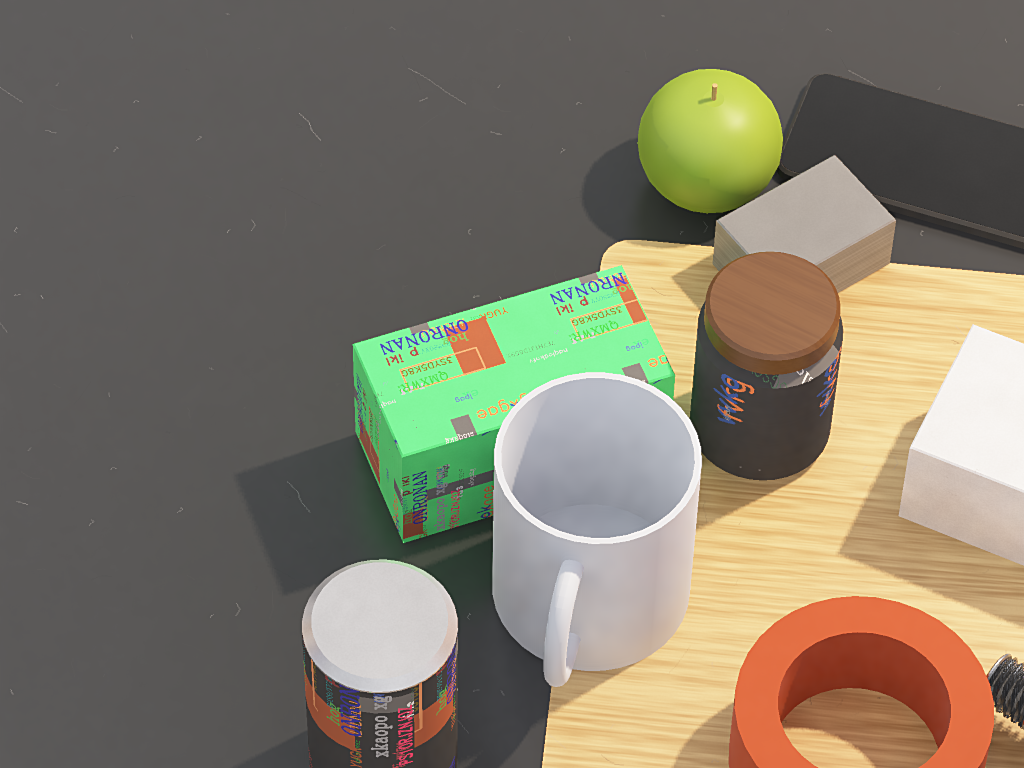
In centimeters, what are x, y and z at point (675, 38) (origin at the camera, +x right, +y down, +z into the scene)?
(8.3, -17.6, 206.5)

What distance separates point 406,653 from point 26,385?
314mm

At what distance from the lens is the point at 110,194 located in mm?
2002

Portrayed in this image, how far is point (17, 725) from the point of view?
1.827 m

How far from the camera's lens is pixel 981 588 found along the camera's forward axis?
1.874m

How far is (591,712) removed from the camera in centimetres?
183.4

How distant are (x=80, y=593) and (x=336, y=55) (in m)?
0.340

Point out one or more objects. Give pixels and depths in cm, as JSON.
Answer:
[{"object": "jar", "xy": [766, 366], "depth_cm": 183.0}, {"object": "mug", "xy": [594, 487], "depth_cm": 188.2}]

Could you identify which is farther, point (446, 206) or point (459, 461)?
point (446, 206)

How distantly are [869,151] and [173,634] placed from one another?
433 millimetres

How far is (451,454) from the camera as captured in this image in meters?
1.839

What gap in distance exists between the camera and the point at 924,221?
6.558ft

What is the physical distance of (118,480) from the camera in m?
1.905

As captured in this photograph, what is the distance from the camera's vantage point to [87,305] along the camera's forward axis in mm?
1963

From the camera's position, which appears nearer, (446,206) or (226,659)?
(226,659)

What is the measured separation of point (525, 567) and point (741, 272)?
173mm

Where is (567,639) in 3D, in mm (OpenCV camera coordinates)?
(24, 111, 1770)

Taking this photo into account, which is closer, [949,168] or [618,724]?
[618,724]
